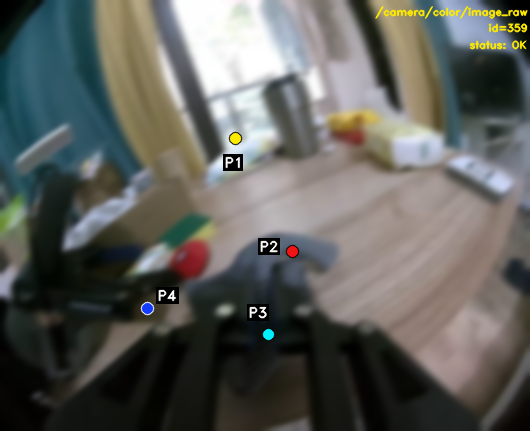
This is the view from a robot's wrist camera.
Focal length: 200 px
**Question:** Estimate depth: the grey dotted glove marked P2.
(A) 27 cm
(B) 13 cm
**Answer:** B

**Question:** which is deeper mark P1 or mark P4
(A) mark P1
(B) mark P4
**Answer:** A

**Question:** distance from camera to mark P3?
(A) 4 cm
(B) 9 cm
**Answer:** B

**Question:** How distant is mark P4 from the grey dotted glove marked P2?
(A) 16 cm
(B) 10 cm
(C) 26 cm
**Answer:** A

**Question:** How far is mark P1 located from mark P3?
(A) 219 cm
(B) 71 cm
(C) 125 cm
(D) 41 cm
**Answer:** A

